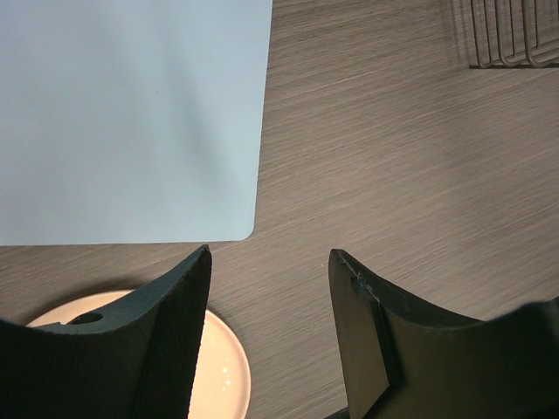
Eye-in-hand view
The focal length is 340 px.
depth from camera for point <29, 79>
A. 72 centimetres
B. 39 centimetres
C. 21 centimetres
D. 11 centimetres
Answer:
C
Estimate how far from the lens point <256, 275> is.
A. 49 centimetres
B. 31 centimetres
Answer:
B
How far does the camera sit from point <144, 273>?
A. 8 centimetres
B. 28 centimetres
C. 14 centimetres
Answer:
B
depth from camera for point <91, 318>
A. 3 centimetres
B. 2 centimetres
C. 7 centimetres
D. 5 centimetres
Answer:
C
